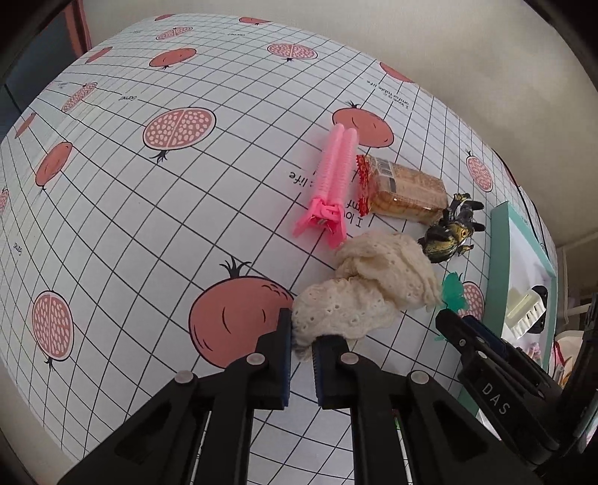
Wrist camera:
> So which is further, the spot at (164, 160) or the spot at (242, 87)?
The spot at (242, 87)
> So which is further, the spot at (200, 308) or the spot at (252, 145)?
The spot at (252, 145)
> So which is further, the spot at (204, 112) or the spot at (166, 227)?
The spot at (204, 112)
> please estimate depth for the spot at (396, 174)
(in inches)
Roughly 6.0 inches
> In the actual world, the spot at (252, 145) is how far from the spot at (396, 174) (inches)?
Roughly 4.4 inches
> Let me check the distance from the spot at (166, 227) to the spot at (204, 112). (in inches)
Roughly 4.5 inches
